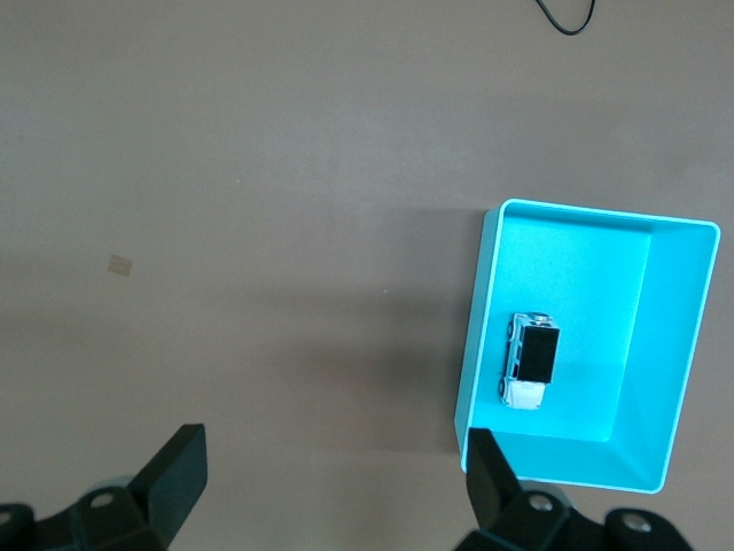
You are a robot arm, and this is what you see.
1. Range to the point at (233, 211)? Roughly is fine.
Maybe 23 inches.
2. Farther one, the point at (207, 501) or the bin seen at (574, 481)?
The point at (207, 501), I'd say.
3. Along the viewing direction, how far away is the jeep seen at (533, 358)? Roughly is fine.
Estimated at 22 inches.
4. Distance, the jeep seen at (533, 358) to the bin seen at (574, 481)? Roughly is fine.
~6 inches
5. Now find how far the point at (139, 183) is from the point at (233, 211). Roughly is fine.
Close to 5 inches.
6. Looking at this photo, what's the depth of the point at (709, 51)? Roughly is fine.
Estimated at 22 inches.
